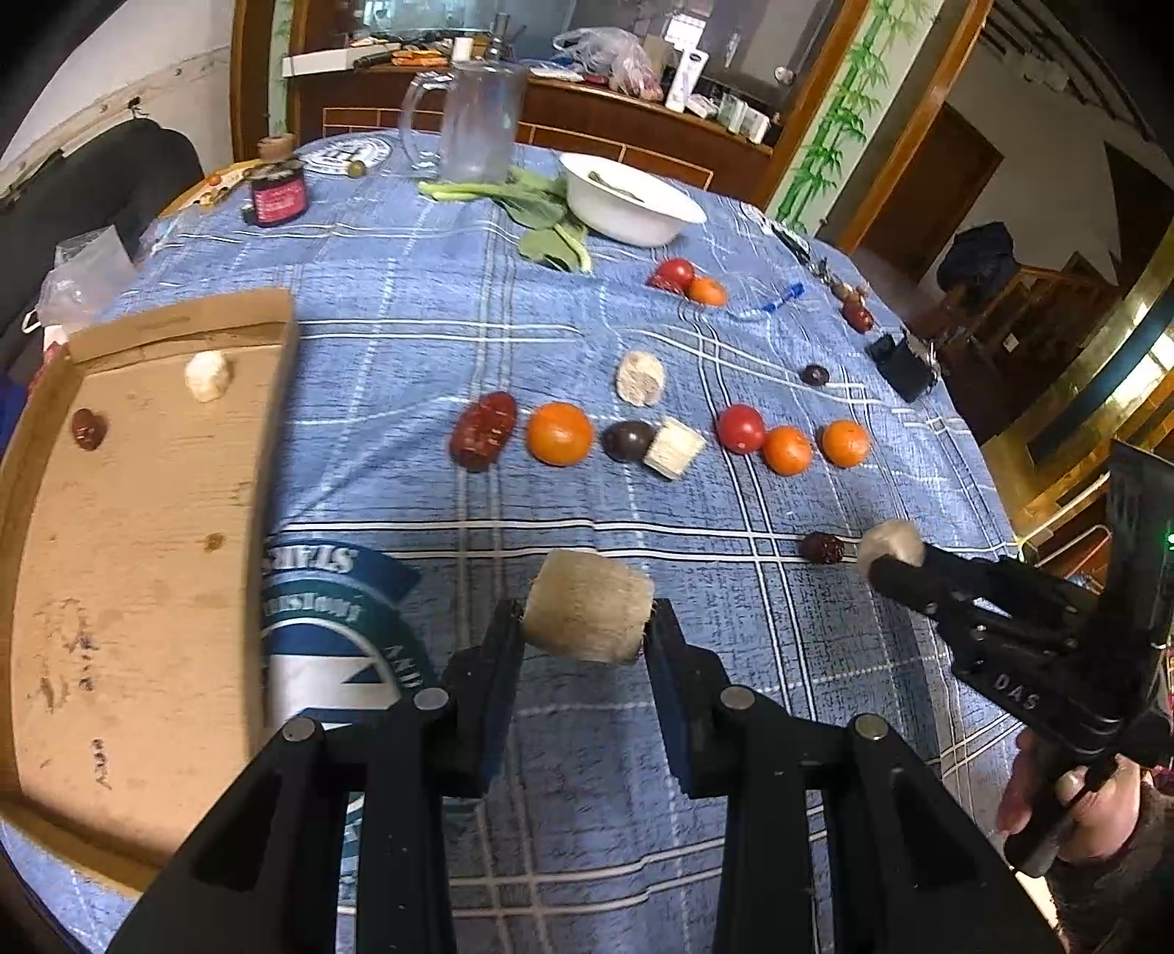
**What displacement of the white bowl @ column 646, row 223, in camera-frame left/right, up/down and forward/back, would make it coincide with the glossy red date @ column 478, row 439? Give it in inches.**
left 4.0, down 8.4, back 5.7

**At a 2 inches opening, is the glossy red date too wide for the gripper fingers? Yes or no?**
No.

